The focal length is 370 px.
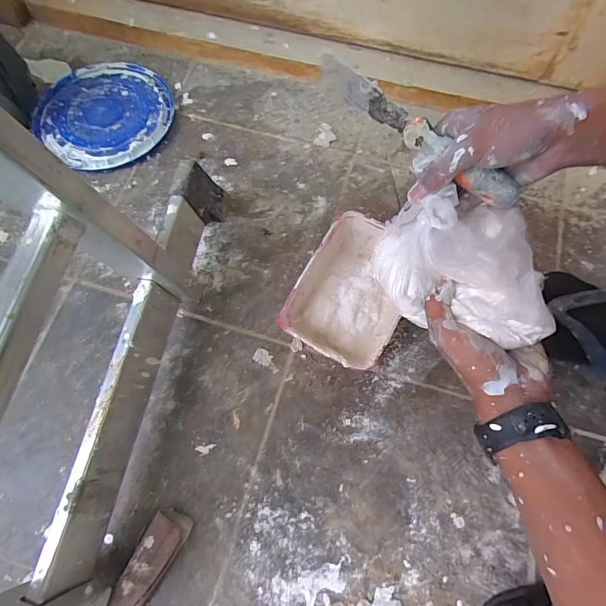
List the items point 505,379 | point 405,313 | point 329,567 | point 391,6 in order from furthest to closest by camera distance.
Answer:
point 391,6
point 329,567
point 405,313
point 505,379

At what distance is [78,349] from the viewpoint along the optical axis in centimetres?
44.8

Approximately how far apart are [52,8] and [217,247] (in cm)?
51.9

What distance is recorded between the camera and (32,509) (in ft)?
1.301

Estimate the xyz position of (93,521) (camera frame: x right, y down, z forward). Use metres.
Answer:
(-0.194, 0.203, 0.345)

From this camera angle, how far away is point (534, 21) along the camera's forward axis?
0.477 metres

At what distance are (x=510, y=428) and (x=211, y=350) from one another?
0.318 meters

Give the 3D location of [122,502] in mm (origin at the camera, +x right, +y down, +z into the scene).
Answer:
(-193, 213, 396)

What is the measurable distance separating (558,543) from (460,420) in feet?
0.598

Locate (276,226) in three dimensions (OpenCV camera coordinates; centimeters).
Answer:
(-3.7, -10.4, 50.5)

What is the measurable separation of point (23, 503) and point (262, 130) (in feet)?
1.827

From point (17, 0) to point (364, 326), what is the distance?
0.764m

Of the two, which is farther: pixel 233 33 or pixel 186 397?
pixel 233 33

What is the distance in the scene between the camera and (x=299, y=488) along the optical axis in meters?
0.400

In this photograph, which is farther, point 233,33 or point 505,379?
point 233,33

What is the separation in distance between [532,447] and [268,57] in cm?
62.1

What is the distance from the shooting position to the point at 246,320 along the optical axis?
1.518 ft

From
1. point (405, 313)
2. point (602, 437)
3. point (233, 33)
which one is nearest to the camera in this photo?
point (405, 313)

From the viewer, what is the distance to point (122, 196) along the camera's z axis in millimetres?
517

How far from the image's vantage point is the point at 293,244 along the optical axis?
1.622ft

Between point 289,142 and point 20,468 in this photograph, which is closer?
point 20,468

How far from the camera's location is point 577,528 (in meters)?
0.238

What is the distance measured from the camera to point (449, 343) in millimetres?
302
